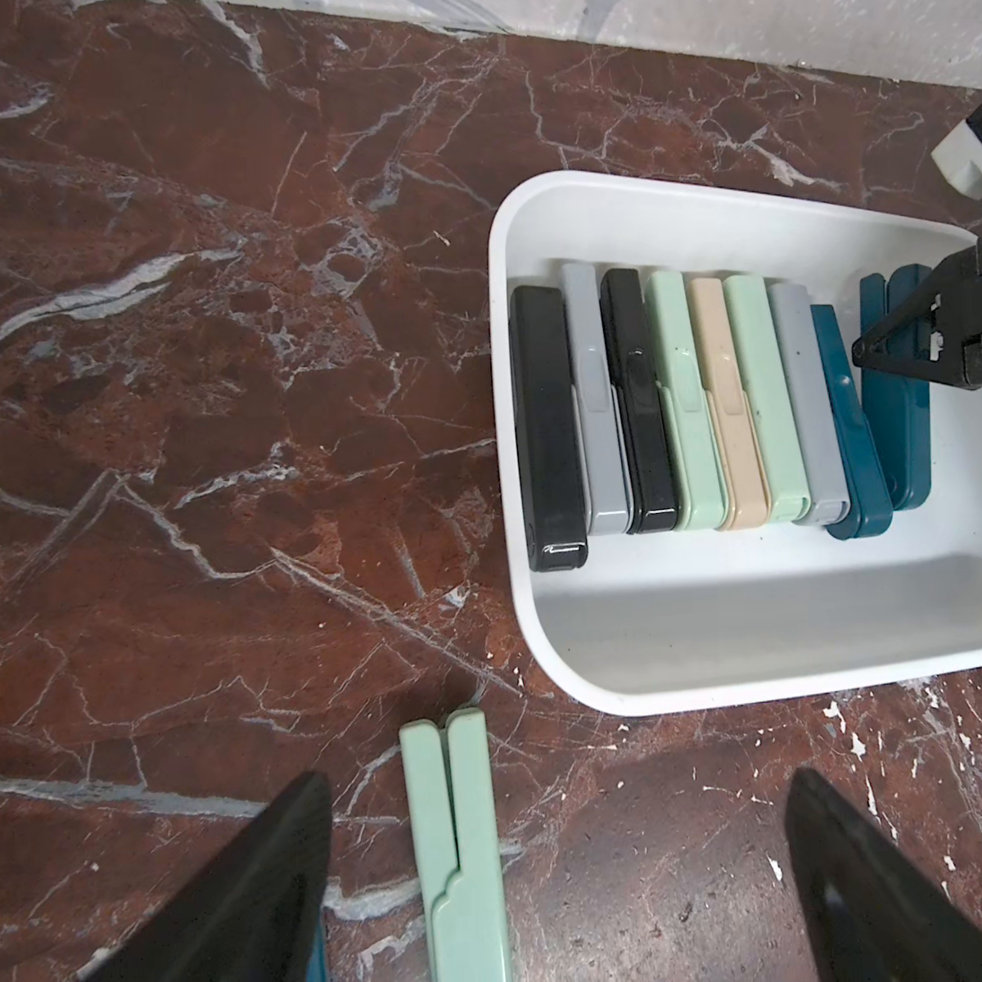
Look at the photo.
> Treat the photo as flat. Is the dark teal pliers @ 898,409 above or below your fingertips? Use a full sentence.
The dark teal pliers @ 898,409 appears above the fingertips in the photo.
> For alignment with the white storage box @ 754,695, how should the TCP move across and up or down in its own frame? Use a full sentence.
Move the gripper 8.5 cm to the right and 9.3 cm down.
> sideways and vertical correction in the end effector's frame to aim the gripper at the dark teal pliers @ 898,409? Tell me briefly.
Go 21.2 cm to the right and 2.6 cm down.
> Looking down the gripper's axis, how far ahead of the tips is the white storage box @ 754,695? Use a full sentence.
In the gripper's forward direction, the gap from the tips to the white storage box @ 754,695 measures 11.1 cm.
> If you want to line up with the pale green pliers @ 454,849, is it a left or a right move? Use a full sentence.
To line up with the pale green pliers @ 454,849, the gripper must shift left.
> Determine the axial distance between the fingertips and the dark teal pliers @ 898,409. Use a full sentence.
Measured along the approach axis, the fingertips are short of the dark teal pliers @ 898,409 by 26.4 cm.
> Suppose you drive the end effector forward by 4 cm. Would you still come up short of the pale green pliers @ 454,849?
yes
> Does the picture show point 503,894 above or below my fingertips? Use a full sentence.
In the picture, point 503,894 is below the fingertips.
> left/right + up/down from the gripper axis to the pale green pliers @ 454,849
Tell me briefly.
It's 4.4 cm to the left and 14.9 cm down.
